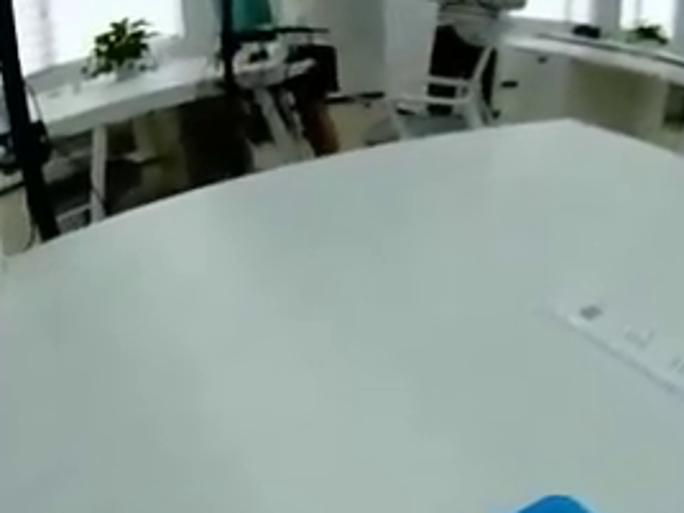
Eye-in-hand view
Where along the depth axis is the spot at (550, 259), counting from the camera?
17.8 in
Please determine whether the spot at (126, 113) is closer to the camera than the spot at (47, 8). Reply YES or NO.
YES
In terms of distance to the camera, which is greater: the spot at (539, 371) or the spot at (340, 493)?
The spot at (539, 371)
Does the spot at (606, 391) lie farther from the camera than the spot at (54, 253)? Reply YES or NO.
NO
